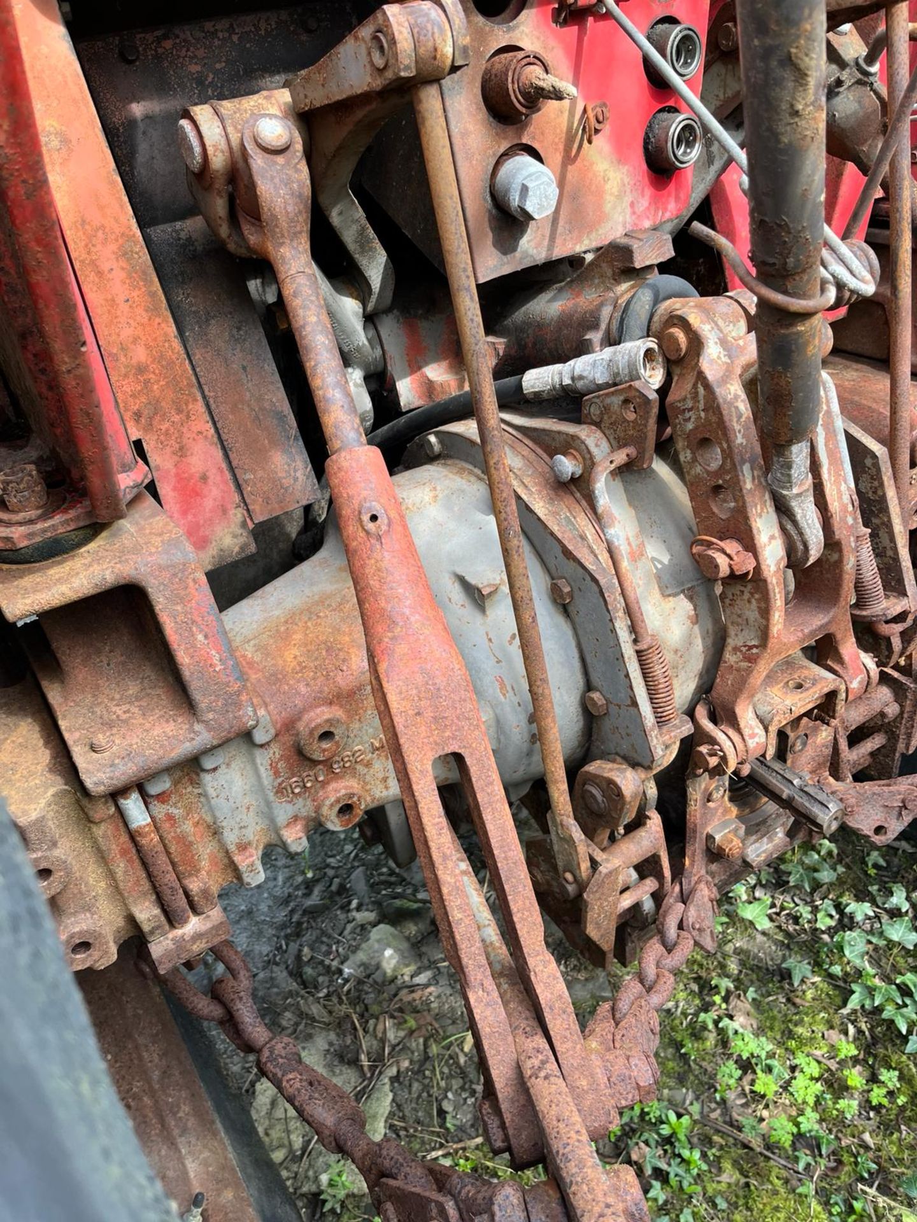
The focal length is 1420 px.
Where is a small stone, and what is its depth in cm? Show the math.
Pixel: (383, 956)
Edge pixels: (344, 964), (412, 948)
Span in the image = sqrt((412 - 344)^2 + (964 - 948)^2) = 70 px
Physical span: about 7.1 cm
Distance = focal length * physical span / span in the image = 1420 * 7.1 / 70 = 144.0 cm
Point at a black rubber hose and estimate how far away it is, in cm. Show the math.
Pixel: (439, 414)
Edge pixels: (367, 443), (521, 384)
Span in the image = sqrt((521 - 367)^2 + (443 - 384)^2) = 165 px
Physical span: about 14.0 cm
Distance = focal length * physical span / span in the image = 1420 * 14.0 / 165 = 120.5 cm
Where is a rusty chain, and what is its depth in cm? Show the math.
Pixel: (651, 993)
Edge pixels: (614, 1100), (702, 875)
Span in the image = sqrt((702 - 614)^2 + (1100 - 875)^2) = 242 px
Physical span: about 17.1 cm
Distance = focal length * physical span / span in the image = 1420 * 17.1 / 242 = 100.3 cm
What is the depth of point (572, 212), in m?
1.15
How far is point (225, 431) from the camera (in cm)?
106.9
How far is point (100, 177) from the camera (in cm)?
97.1
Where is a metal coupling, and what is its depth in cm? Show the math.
Pixel: (598, 372)
Edge pixels: (522, 387), (664, 358)
Span in the image = sqrt((664 - 522)^2 + (387 - 358)^2) = 145 px
Physical span: about 10.8 cm
Distance = focal length * physical span / span in the image = 1420 * 10.8 / 145 = 105.8 cm
